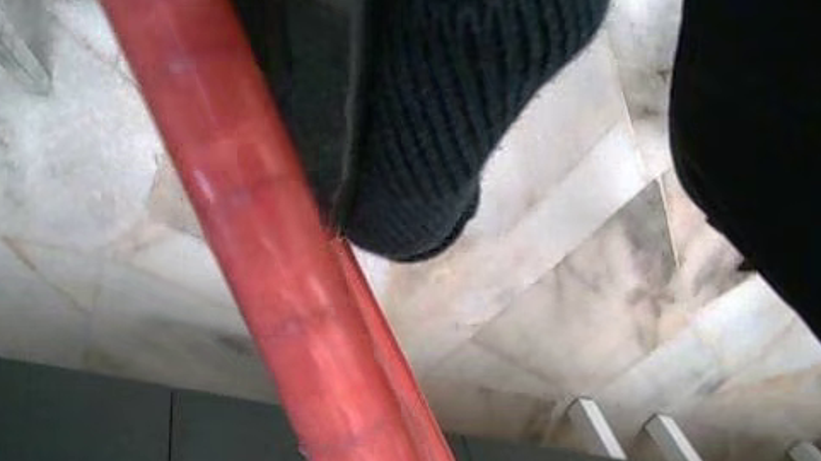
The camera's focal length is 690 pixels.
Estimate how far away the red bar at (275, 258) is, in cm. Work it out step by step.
Physical size ≈ 1.0 cm
Endpoints: (227, 282), (330, 232)
Size in pixels = √((330 − 227)² + (282 − 232)²) = 114 px
Distance = focal length × physical size ÷ size in pixels = 690 × 1.0 ÷ 114 = 6.1 cm
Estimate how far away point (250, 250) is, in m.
0.061
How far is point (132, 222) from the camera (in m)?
0.855
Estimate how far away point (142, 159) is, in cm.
88.3
